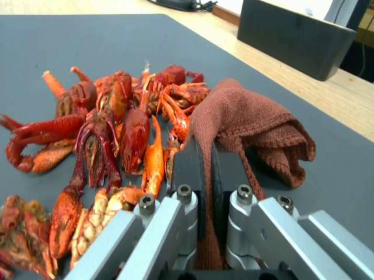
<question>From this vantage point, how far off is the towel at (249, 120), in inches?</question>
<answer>5.5 in</answer>
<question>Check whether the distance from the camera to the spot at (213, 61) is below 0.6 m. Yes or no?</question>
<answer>yes</answer>
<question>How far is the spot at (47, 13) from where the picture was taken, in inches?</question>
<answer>16.5 in</answer>
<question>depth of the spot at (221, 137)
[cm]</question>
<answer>13.5 cm</answer>
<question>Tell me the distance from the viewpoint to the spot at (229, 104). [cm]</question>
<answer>12.9 cm</answer>
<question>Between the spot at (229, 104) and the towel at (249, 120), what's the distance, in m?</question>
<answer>0.022 m</answer>
